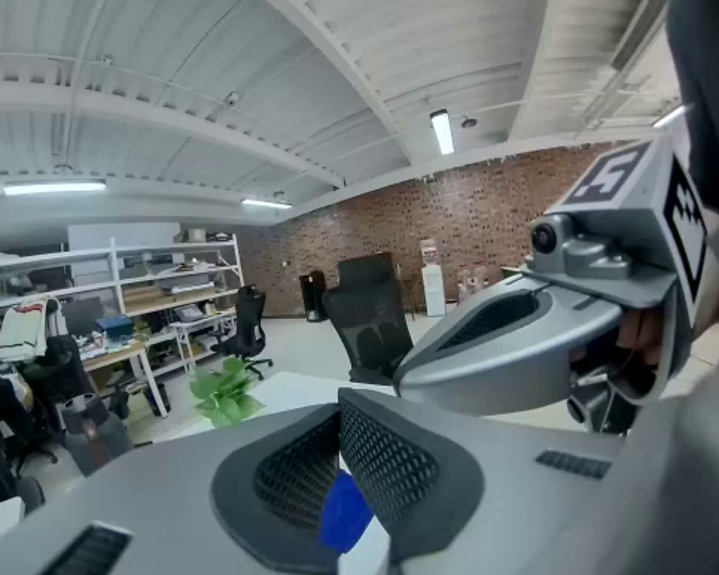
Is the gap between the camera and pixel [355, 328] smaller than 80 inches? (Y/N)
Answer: Y.
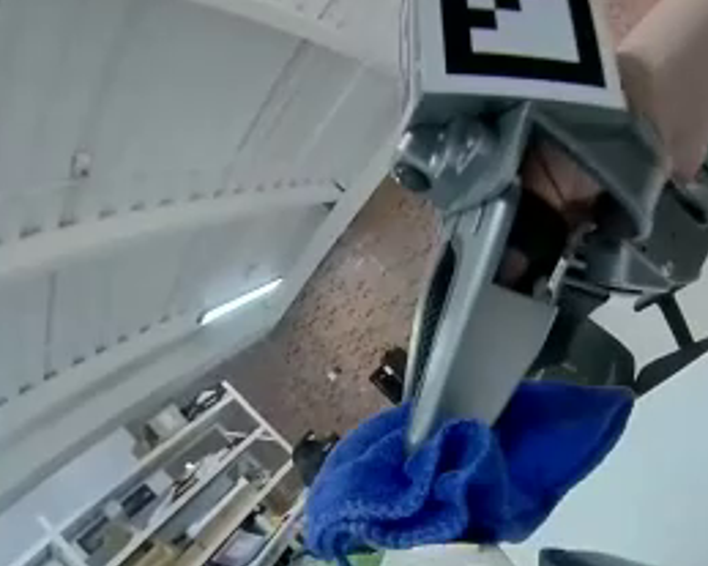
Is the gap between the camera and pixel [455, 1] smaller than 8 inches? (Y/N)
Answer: Y.
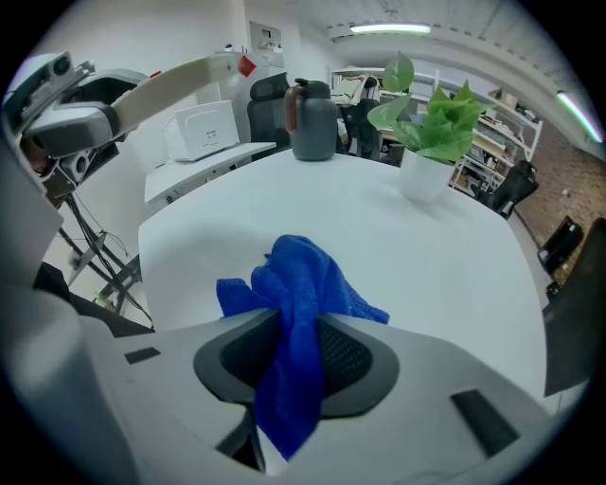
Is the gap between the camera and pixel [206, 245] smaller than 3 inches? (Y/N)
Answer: N.
